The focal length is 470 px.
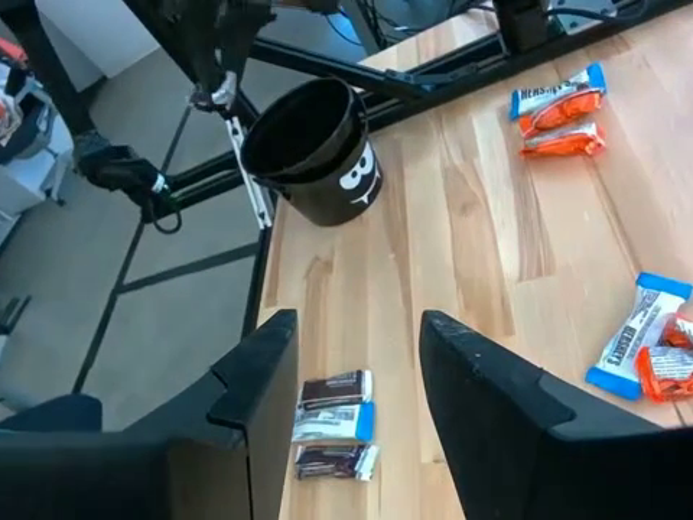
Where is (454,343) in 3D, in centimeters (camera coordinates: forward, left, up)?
(8.6, -1.9, -1.5)

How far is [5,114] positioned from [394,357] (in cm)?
382.7

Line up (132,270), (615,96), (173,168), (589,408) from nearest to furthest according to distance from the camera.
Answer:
(589,408) < (615,96) < (132,270) < (173,168)

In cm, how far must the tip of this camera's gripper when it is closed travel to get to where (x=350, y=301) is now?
38.1

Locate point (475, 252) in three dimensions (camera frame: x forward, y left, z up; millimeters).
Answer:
(448, -121, 8)

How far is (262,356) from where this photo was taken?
8.0cm

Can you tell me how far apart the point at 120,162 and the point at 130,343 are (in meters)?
1.617

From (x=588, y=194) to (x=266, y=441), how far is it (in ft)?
1.409

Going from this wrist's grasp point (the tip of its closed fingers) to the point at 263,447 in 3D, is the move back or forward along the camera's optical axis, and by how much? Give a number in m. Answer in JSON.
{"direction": "back", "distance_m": 0.040}

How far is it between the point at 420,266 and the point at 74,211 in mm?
3511

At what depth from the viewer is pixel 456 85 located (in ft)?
1.892

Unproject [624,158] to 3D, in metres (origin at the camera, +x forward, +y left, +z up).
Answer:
(0.429, -0.249, 0.091)

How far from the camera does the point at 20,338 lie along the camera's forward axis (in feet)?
8.630

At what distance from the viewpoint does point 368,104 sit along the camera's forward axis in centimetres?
62.8

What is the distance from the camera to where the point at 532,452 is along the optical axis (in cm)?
6.1

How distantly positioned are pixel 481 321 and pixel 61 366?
2.439 metres

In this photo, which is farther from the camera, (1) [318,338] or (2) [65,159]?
(2) [65,159]

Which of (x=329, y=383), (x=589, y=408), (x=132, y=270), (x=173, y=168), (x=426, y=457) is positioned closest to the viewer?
(x=589, y=408)

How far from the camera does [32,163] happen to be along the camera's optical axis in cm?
345.6

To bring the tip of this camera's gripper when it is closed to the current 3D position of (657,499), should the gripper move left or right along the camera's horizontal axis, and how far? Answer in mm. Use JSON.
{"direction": "right", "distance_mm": 21}

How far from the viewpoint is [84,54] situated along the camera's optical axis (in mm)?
4097

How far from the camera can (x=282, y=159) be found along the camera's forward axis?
0.571 meters

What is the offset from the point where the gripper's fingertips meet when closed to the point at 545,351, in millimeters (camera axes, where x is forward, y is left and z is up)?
(258, -147, -53)

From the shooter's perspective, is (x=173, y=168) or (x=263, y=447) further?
(x=173, y=168)

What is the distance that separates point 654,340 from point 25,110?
417.7 cm

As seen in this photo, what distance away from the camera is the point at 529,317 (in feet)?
1.276
